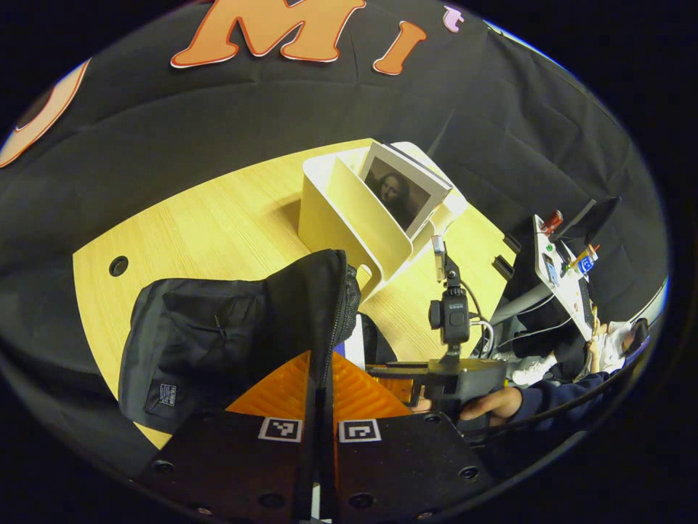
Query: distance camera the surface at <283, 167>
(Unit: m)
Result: 0.62m
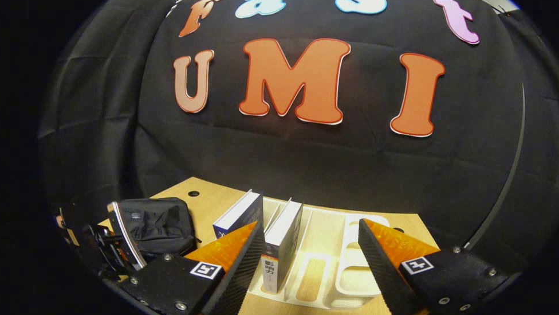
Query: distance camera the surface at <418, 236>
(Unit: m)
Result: 0.43m
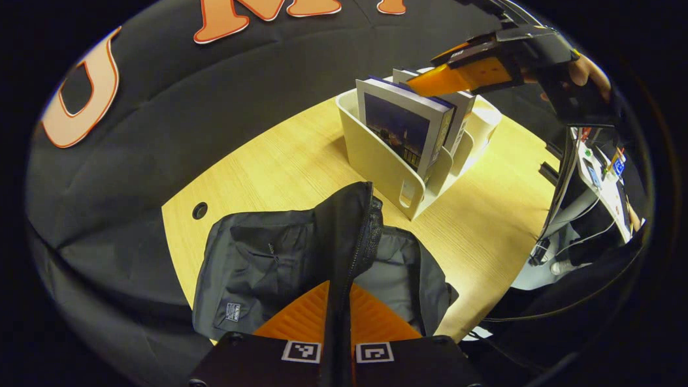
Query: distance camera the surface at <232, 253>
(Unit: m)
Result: 0.32m
